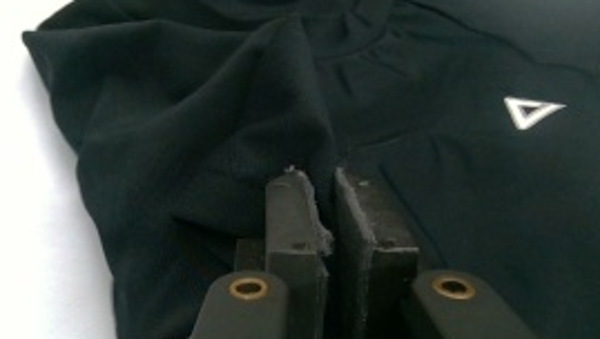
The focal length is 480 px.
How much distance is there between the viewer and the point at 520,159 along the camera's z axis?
20.1 cm

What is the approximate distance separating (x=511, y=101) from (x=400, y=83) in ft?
0.168

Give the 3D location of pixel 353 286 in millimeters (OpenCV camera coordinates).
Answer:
(9, 21, 84)

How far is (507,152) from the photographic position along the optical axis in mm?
202

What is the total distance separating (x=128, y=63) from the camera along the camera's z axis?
16.9 cm

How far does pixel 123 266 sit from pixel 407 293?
8.2 cm

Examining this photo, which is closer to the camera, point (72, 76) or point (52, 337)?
point (52, 337)

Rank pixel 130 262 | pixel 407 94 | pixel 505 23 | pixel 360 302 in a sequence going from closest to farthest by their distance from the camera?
pixel 360 302 < pixel 130 262 < pixel 407 94 < pixel 505 23

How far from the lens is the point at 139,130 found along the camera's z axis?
0.473ft

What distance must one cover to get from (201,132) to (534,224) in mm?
129

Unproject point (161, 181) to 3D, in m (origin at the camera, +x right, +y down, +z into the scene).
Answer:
(-0.039, 0.004, 0.135)

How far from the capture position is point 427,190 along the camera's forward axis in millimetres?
186

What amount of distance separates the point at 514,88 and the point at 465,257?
95 millimetres

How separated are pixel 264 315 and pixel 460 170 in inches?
5.78

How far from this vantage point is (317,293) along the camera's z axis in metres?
0.081

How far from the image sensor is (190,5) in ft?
0.647

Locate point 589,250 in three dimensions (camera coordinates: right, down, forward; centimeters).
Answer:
(10.7, 3.0, 18.3)

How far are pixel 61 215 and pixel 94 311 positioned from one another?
1.34 inches

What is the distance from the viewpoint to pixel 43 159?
160 mm

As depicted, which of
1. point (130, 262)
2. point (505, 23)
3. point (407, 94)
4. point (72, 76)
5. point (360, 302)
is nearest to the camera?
point (360, 302)

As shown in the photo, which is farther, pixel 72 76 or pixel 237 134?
pixel 72 76

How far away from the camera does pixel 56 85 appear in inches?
6.35

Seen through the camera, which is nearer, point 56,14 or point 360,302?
point 360,302
